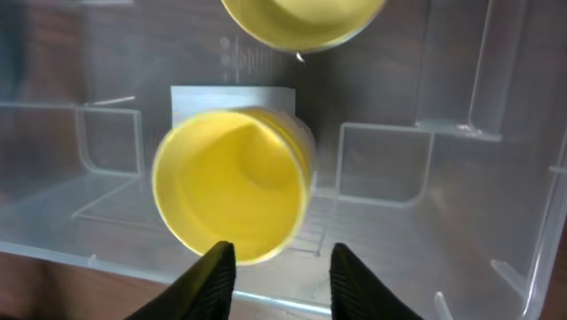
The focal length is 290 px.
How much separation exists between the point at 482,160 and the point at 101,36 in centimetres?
37.3

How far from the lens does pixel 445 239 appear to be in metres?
0.261

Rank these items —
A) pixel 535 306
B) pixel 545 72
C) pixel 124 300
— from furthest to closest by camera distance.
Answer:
pixel 124 300 → pixel 535 306 → pixel 545 72

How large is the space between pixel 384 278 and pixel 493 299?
94 millimetres

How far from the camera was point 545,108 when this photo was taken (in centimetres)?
22.4

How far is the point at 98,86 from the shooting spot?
30.2cm

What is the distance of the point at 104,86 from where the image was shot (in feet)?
0.986

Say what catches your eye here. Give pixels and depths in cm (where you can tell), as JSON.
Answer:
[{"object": "bowl", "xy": [300, 20], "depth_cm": 22.7}, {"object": "cup", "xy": [233, 182]}]

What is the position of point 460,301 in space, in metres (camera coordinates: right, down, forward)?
(0.164, 0.131, 0.271)

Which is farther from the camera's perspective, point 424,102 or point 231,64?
point 231,64

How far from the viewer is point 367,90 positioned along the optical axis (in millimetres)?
248

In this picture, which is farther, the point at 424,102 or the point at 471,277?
the point at 471,277

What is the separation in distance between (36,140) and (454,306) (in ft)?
1.580

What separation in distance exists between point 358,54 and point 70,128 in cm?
31.6

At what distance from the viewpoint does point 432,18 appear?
0.227 metres

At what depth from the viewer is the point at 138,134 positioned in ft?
0.998

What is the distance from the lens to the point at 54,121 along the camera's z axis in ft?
1.064

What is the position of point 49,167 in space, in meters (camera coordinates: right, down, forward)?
(-0.279, 0.009, 0.340)
